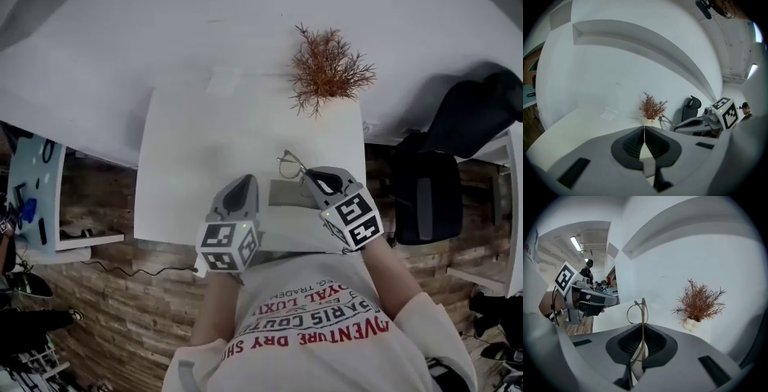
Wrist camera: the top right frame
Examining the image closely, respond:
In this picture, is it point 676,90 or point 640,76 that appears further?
point 676,90

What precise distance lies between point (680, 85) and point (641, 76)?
0.501 metres

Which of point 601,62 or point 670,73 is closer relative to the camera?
point 601,62

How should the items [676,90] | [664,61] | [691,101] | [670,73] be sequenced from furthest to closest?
[691,101] > [676,90] > [670,73] > [664,61]

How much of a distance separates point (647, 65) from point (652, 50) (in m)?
0.168

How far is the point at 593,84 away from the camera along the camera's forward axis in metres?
0.372

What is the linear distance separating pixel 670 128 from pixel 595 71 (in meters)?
1.120

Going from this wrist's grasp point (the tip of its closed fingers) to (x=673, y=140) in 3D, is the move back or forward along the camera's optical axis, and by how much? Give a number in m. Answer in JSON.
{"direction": "back", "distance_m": 0.057}

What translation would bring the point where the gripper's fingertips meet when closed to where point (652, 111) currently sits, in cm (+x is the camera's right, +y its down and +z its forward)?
(4.5, 5.4, 33.5)

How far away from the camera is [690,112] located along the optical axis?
0.708m

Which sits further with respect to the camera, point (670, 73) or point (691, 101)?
point (691, 101)

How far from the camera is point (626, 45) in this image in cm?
38.5

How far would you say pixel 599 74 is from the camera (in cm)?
37.4

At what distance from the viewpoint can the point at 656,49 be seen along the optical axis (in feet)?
1.552

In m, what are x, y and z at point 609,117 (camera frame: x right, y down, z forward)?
(-0.296, 0.164, 0.421)

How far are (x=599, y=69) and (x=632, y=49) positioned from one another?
0.329 metres

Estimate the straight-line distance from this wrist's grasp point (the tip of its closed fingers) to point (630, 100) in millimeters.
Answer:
412

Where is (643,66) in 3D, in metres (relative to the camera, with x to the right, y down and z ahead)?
(-0.018, -0.276, 0.473)

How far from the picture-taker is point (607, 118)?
403 mm

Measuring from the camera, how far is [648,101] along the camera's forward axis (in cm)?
47.8

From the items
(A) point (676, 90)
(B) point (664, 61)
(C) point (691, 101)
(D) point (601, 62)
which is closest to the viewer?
(D) point (601, 62)

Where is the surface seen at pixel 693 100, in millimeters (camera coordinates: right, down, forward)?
(623, 33, 630)

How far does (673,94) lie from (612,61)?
0.695m

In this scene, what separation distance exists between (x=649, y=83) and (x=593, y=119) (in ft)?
1.797

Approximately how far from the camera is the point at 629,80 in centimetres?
46.1

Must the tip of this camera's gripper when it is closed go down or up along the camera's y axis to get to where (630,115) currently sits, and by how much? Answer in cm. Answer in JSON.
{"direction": "down", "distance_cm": 10.7}

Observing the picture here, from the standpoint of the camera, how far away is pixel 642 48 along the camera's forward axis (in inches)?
16.95
